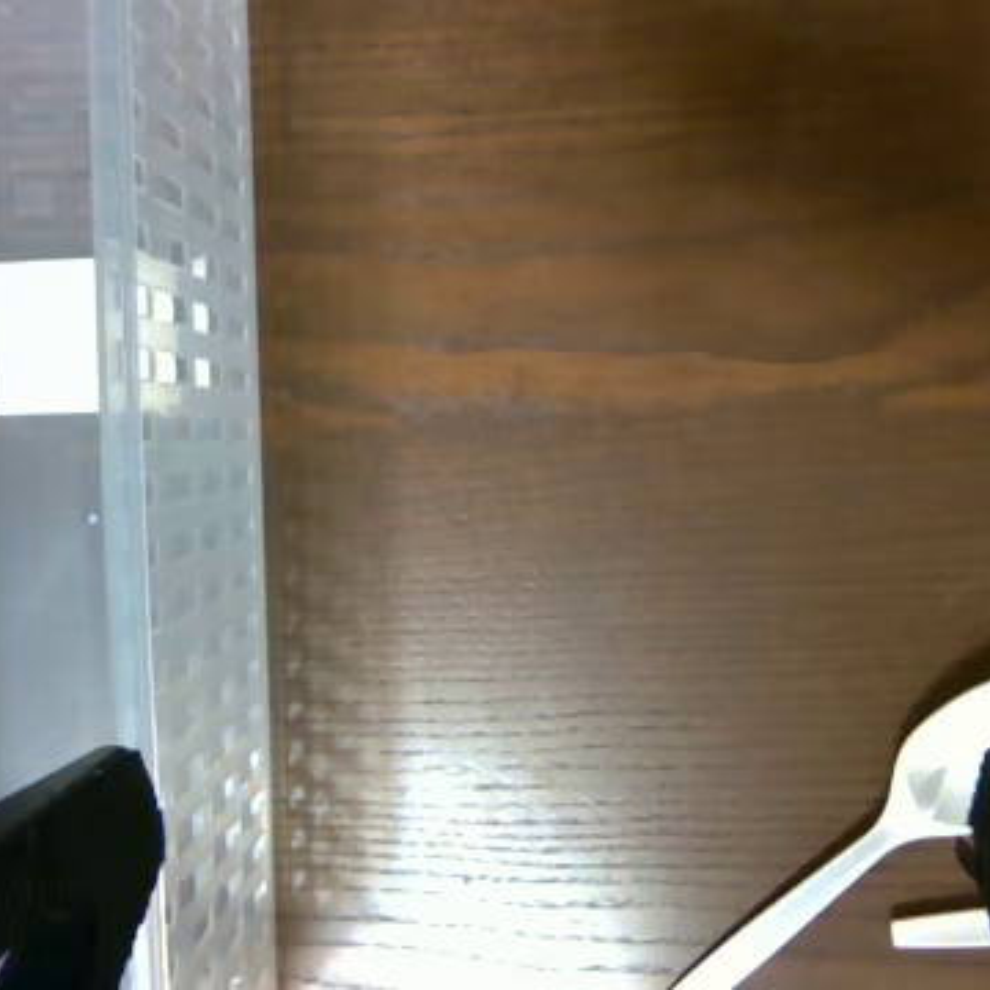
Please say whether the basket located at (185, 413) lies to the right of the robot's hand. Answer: no
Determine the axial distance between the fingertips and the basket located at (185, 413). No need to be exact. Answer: about 13 centimetres
